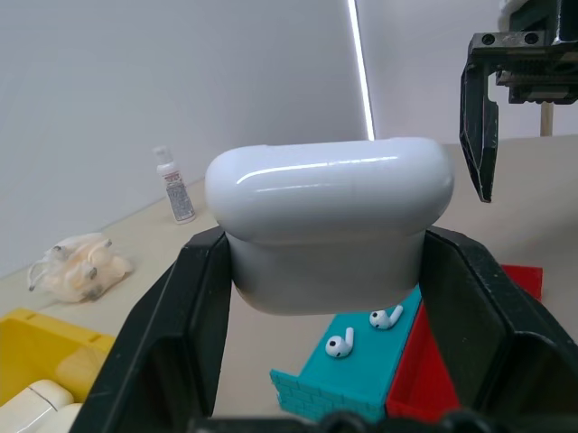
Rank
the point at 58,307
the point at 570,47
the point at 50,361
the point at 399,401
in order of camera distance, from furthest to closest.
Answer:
the point at 58,307, the point at 50,361, the point at 399,401, the point at 570,47

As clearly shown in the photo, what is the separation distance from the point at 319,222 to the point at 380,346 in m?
0.204

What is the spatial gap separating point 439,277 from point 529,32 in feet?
0.450

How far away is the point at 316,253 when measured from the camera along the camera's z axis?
0.277 ft

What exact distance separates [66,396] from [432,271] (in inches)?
10.59

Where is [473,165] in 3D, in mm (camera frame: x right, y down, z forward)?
(90, -27, 171)

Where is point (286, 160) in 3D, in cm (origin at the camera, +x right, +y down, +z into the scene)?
(0.0, -1.3, 7.6)

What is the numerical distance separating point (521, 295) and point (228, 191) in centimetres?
5.9

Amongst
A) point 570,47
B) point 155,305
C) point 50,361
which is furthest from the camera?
point 50,361

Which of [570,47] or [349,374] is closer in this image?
[570,47]

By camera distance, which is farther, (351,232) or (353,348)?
(353,348)

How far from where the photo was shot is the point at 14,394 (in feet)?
0.853

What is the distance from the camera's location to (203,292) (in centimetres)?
7.0

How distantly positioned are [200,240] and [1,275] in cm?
61.4

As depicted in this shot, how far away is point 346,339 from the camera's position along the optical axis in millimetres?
256

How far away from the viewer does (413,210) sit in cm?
7.3

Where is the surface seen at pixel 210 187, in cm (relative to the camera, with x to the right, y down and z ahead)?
(-1.7, -0.7, 7.6)

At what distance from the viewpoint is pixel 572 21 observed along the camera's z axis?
144mm

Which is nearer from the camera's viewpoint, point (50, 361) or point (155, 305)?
point (155, 305)

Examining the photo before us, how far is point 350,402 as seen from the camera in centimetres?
18.8

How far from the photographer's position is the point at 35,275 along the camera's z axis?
16.42 inches

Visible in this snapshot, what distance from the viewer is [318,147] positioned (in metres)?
0.079
